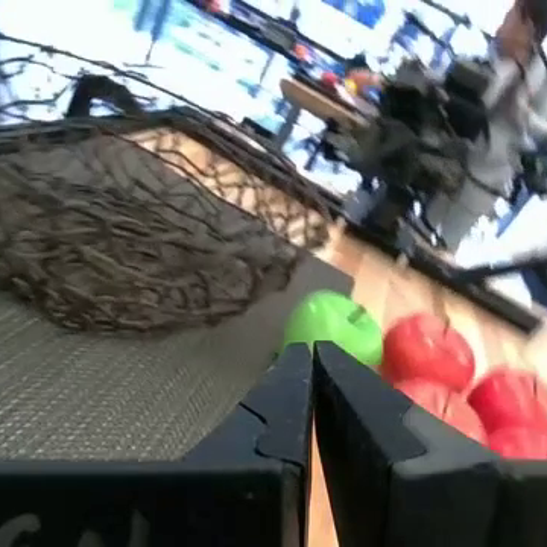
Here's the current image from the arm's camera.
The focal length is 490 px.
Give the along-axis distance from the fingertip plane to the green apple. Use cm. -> 23.2cm.
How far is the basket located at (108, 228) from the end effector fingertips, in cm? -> 16.3cm.
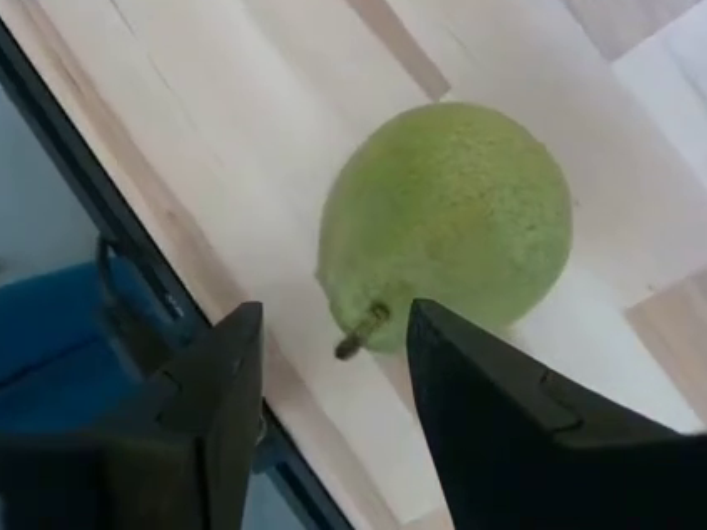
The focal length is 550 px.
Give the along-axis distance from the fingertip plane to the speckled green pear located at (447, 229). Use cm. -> 3.1cm.
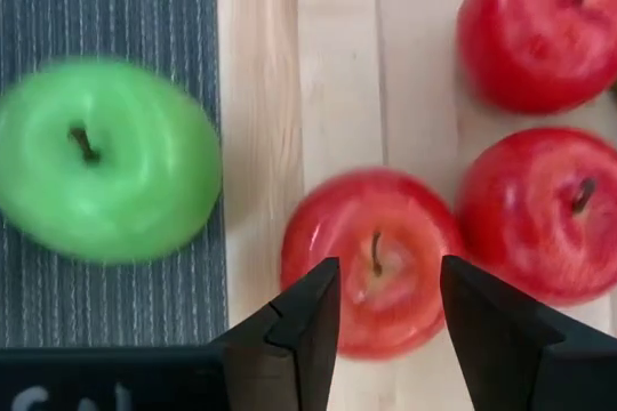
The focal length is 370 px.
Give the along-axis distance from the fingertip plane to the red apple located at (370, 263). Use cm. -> 2.3cm.
